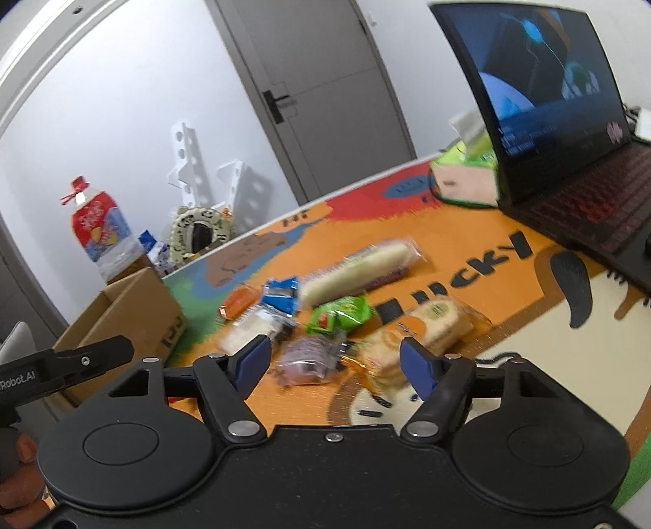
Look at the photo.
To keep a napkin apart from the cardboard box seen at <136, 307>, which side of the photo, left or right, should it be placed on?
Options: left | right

right

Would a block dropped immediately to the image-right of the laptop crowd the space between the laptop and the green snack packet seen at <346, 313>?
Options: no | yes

no

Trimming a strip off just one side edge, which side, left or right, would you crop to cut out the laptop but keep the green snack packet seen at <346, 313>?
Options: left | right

right

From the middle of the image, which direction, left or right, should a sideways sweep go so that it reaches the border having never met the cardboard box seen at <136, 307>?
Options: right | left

right

